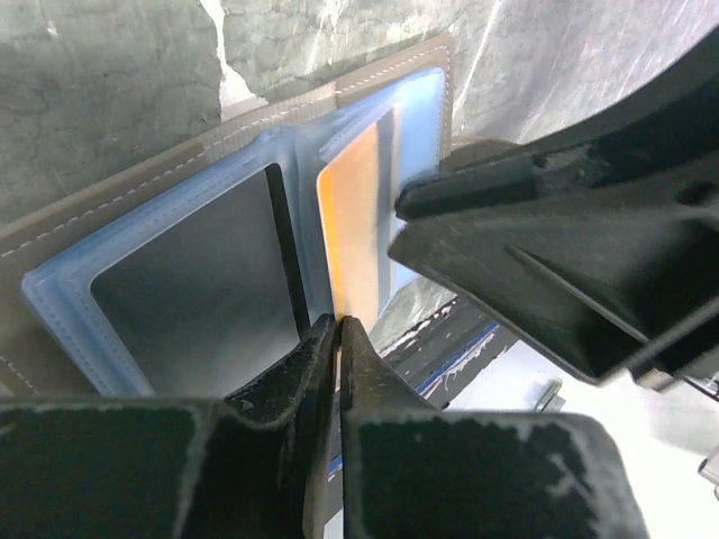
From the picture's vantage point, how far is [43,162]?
8.6 centimetres

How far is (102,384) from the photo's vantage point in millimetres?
100

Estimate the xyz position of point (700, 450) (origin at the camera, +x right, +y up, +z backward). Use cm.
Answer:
(65.5, -34.2, -83.4)

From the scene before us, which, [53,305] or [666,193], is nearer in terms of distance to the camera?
[53,305]

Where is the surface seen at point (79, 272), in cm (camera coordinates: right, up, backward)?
(-5.5, 0.0, -8.6)

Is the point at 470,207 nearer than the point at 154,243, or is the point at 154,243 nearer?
the point at 154,243

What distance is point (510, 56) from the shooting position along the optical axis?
0.192m

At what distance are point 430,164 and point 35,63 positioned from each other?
0.415 feet

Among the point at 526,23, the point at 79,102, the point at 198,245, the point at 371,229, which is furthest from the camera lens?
the point at 526,23

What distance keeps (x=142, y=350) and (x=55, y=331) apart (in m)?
0.019

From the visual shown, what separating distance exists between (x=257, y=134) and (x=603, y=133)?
0.107 meters

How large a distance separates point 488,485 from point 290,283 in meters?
0.114

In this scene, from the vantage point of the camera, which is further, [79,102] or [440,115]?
[440,115]

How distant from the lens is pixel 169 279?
4.05 inches

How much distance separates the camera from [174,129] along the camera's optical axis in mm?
101

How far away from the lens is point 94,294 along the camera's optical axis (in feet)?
0.297

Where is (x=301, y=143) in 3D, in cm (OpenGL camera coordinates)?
(-1.5, 3.5, -11.9)

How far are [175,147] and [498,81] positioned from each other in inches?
5.89

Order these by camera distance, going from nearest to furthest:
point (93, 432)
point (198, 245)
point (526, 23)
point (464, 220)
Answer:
point (93, 432) → point (198, 245) → point (464, 220) → point (526, 23)

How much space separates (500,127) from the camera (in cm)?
21.5

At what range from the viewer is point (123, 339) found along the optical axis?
0.324ft

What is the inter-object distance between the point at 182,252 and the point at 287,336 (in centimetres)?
5.6

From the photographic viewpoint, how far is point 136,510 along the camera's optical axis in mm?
28
